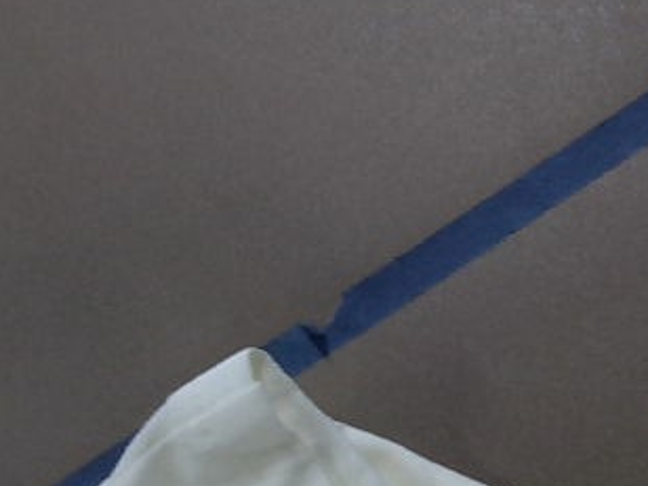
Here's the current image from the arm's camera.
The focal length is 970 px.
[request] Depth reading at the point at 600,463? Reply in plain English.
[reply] 18.8 cm.
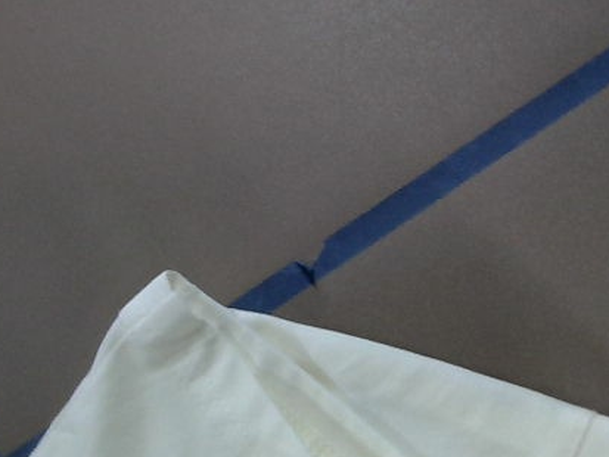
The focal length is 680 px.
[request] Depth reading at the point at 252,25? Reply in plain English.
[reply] 24.1 cm.
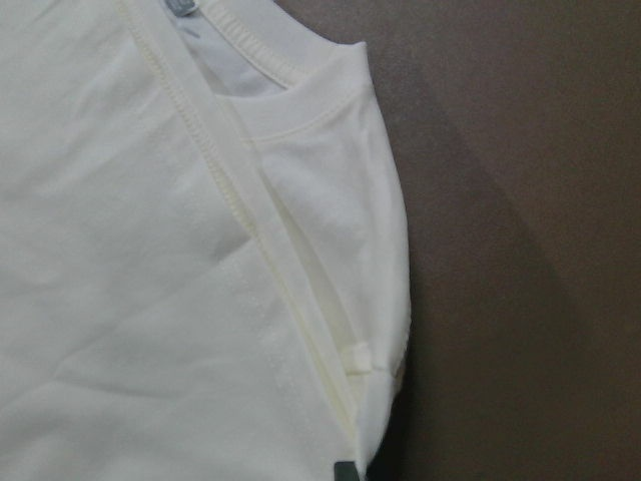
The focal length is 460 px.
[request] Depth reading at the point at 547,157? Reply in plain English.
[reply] 19.1 cm.
